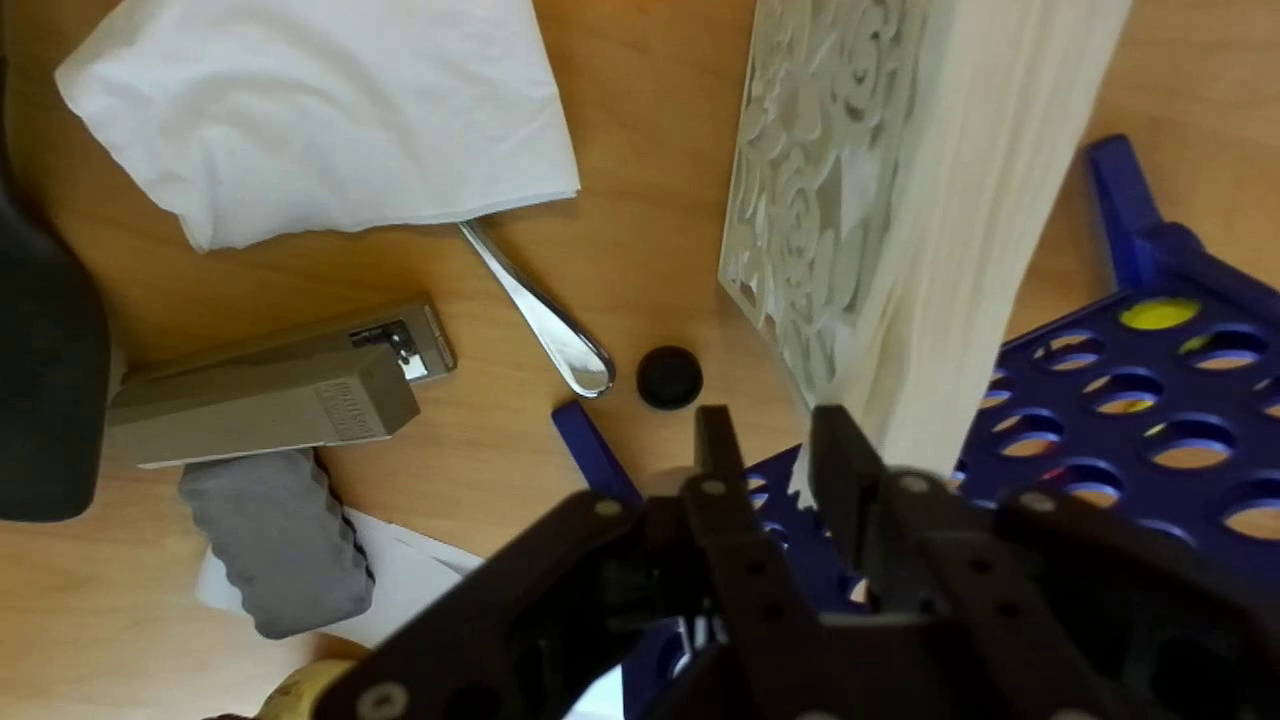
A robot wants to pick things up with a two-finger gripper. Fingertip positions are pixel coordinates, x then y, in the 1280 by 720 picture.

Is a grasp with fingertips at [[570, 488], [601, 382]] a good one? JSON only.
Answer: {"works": false, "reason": "slips"}

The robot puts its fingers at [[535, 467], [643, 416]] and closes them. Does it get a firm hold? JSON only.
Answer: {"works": true}

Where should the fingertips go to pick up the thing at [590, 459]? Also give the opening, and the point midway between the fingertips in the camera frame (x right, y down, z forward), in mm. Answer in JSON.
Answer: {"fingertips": [[559, 461], [621, 426]], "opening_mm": 37, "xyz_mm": [-26, 39, 356]}

